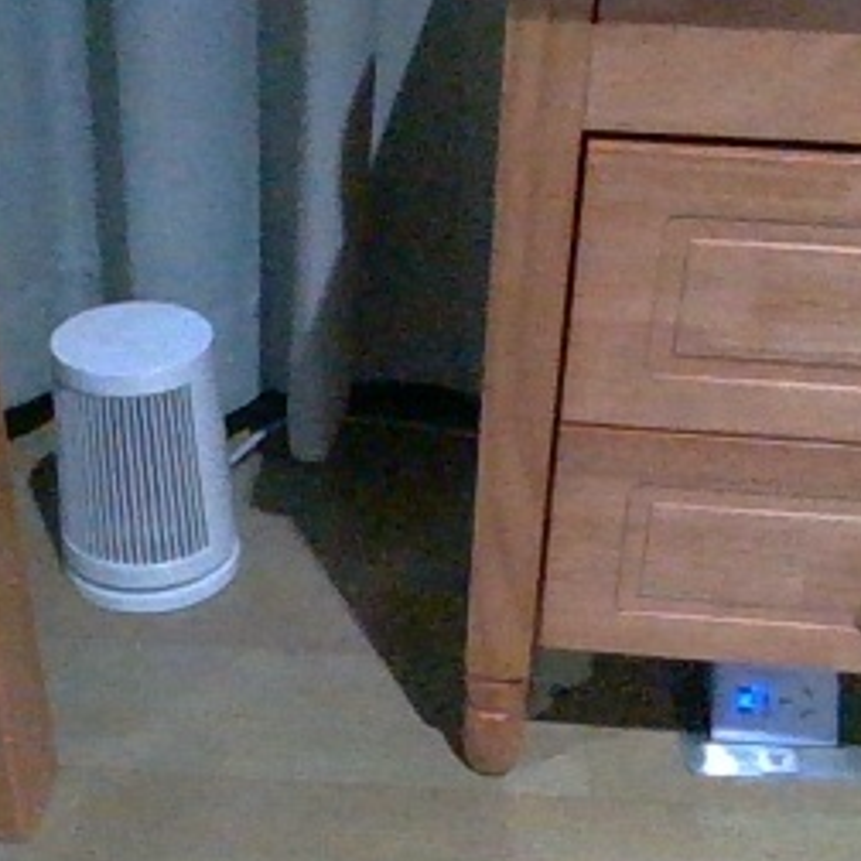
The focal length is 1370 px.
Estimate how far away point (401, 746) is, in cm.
87.6
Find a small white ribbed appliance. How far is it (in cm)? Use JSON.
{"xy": [148, 521], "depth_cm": 93.4}
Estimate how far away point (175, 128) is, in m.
0.975
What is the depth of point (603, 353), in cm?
67.6
